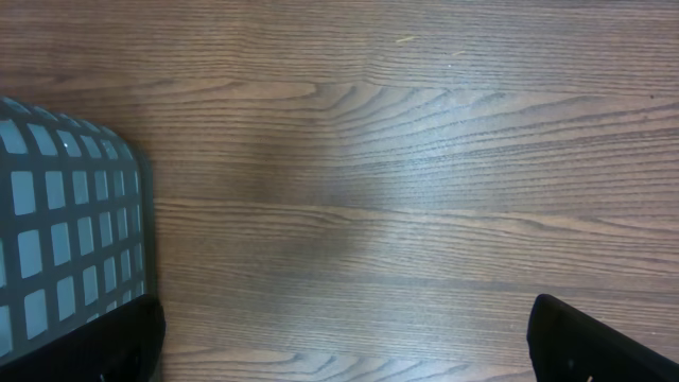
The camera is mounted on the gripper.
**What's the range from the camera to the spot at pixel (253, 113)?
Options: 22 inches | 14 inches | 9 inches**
14 inches

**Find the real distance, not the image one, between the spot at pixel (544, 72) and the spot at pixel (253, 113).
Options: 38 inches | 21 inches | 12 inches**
12 inches

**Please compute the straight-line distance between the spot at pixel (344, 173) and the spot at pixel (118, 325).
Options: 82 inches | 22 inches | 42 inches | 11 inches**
11 inches

